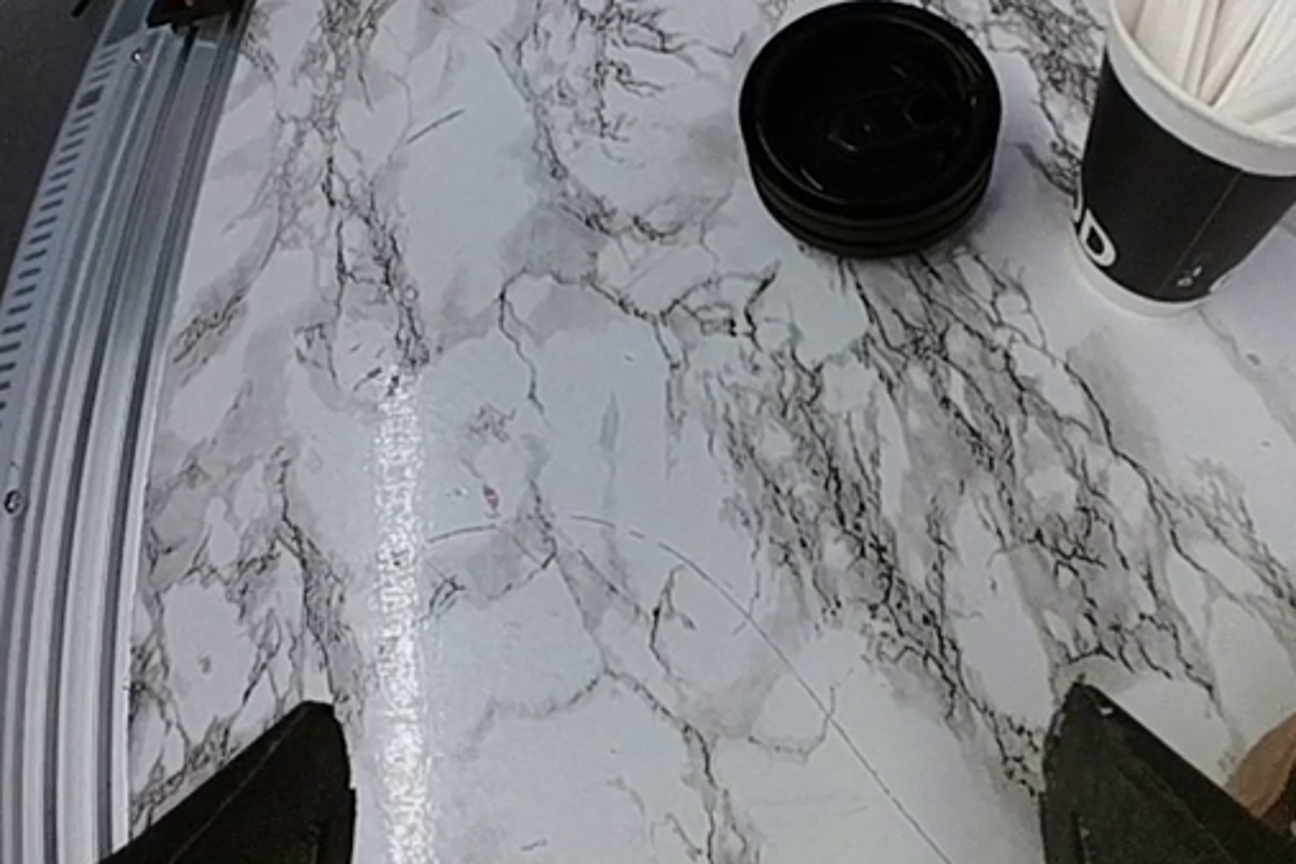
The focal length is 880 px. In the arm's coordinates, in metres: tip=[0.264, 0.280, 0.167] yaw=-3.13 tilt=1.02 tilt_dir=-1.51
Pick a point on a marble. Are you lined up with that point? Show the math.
Marble: pixel (696, 550)
Going straight down, the gripper lands at: (737, 791)
Gap right in the picture ≈ -0.010 m
Gap up in the picture ≈ 0.074 m
Picture right, in the arm's axes = (cos(yaw), sin(yaw)) = (cos(-3.13), sin(-3.13)) = (-1.000, -0.012)
Picture up, in the arm's axes = (-sin(yaw), cos(yaw)) = (0.012, -1.000)
Move = gap right × picture right + gap up × picture up = -0.010 × (-1.000, -0.012) + 0.074 × (0.012, -1.000) = (0.011, -0.074) m
Target = tip + move = (0.264, 0.280) + (0.011, -0.074) = (0.275, 0.206) m
Length of the move = √(0.011² + (-0.074)²) = 0.075 m
Lined up (within 0.02 m)? 0.075 ≥ 0.02, so no
